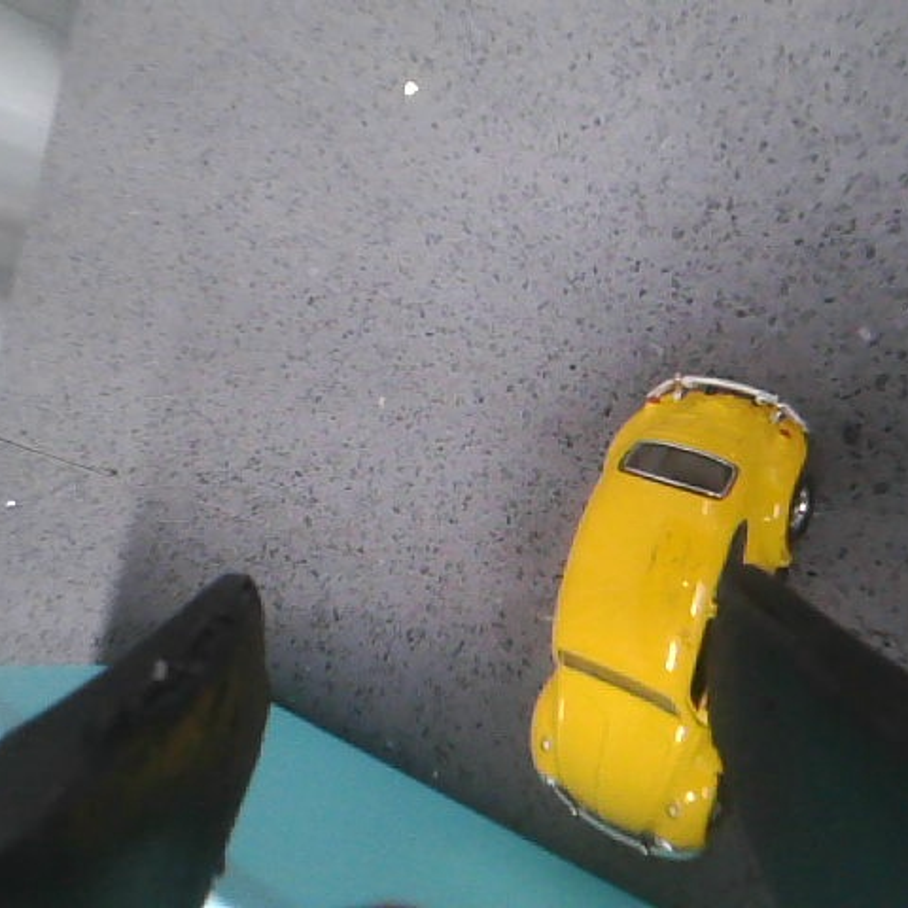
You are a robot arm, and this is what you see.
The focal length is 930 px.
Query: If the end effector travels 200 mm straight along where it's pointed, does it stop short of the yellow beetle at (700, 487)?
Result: No.
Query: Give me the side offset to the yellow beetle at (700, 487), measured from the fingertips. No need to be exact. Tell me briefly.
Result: Laterally, the yellow beetle at (700, 487) lies away from the gripper tips by 0.05 m right.
